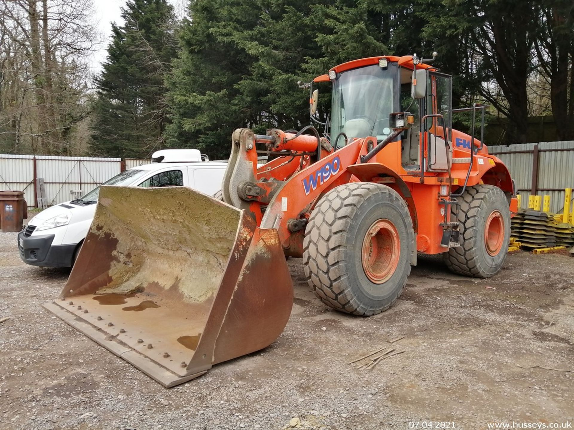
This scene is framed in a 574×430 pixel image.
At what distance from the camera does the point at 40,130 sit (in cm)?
2322

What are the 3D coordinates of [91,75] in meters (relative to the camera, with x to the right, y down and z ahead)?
(-12.00, -8.56, 27.47)

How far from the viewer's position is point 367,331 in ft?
13.3

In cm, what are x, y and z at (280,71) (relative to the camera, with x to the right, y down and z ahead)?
(-22, -471, 1470)

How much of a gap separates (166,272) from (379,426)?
285 cm

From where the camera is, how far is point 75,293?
15.1 ft

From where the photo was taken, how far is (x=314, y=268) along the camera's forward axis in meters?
4.12

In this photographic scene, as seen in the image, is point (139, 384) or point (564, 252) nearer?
point (139, 384)

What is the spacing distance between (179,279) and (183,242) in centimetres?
38

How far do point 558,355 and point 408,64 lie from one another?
11.3 ft

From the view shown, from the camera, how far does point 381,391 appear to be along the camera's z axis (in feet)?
9.64

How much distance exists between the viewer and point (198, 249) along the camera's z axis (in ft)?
14.1

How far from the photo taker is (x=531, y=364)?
11.2ft

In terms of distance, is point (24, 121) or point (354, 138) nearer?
point (354, 138)

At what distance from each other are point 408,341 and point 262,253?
1.56 metres

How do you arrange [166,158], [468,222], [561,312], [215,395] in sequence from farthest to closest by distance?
[166,158] → [468,222] → [561,312] → [215,395]

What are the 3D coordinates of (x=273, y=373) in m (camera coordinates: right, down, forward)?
(-0.09, 1.12, 3.17)

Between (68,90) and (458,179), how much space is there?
23.5 metres

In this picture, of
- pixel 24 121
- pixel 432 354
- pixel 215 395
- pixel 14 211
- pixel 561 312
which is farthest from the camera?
pixel 24 121

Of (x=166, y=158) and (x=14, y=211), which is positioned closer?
(x=166, y=158)

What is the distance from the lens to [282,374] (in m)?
3.16

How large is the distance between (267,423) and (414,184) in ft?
12.4

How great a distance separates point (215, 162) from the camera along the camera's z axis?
8.27 m
